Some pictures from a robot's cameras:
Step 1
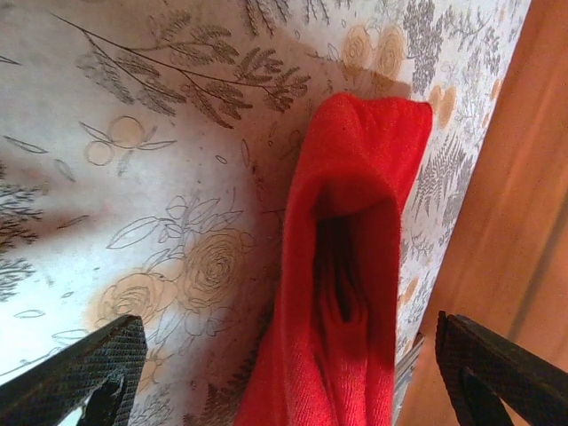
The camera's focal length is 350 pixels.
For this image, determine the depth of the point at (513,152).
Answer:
Approximately 50.8 cm
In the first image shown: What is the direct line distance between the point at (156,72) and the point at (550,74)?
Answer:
Approximately 56.5 cm
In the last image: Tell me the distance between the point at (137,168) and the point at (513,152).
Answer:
Approximately 55.6 cm
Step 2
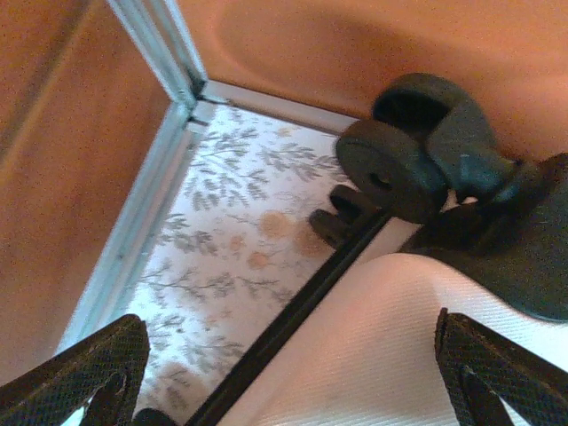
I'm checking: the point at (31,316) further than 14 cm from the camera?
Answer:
Yes
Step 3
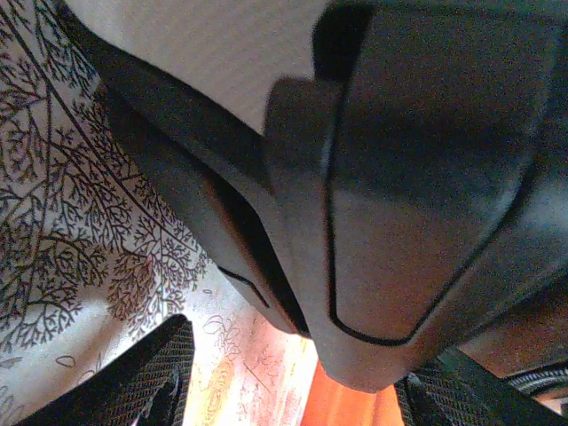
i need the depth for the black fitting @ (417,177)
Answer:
Approximately 3.5 cm
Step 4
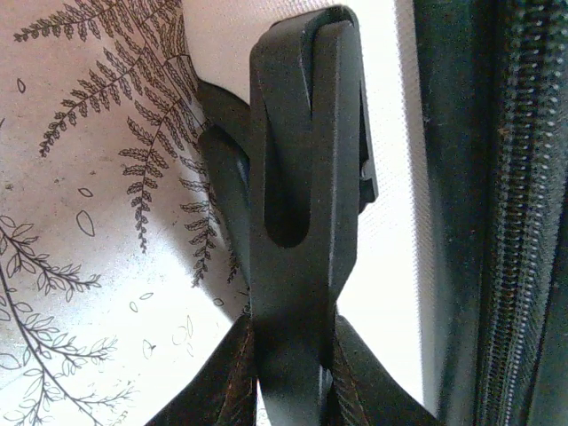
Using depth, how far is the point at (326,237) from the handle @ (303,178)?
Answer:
Approximately 1.4 cm
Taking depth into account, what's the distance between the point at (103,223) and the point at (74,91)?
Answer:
Approximately 3.9 cm
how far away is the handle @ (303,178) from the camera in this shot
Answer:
Approximately 7.3 cm
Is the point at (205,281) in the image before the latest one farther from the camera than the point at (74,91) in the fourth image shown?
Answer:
Yes
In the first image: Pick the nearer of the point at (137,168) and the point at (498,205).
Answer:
The point at (137,168)
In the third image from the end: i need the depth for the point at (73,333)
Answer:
Approximately 33.2 cm
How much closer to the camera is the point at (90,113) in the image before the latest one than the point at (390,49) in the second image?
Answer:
20.6 cm
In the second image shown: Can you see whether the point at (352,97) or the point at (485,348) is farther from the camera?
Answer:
The point at (352,97)
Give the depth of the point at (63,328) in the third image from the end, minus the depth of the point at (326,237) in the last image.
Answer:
27.5 cm
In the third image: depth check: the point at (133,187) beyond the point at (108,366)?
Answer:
Yes
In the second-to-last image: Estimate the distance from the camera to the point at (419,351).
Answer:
Approximately 6.7 cm
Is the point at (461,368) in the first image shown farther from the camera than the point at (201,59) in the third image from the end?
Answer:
No
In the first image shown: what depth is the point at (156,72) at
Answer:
Approximately 11.4 cm
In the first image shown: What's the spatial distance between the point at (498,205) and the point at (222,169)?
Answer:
Approximately 52.0 cm
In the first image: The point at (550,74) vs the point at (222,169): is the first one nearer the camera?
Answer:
No
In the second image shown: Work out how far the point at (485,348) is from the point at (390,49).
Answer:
Approximately 26.5 cm
